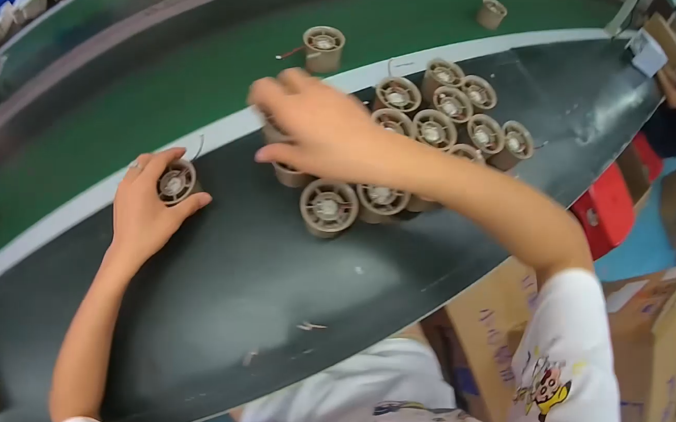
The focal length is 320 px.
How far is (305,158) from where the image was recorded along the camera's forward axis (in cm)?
25.3

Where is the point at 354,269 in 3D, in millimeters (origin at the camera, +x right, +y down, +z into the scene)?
(20, 68, 367)

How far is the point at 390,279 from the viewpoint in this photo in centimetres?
36.8

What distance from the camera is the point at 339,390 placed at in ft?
1.276

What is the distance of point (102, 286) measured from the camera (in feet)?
0.799

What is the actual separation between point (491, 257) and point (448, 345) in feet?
0.987

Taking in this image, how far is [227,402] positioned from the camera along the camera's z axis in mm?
294

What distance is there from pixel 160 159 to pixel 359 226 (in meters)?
0.238

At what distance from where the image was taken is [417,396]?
37.2 centimetres

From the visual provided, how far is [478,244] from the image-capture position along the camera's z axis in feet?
1.283

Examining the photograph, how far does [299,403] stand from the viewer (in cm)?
38.3

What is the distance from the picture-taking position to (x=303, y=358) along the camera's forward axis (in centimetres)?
32.3

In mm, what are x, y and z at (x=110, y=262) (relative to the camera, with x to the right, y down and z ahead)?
(-222, 49, 254)

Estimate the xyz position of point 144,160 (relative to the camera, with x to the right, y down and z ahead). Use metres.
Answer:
(-0.199, -0.057, 0.286)
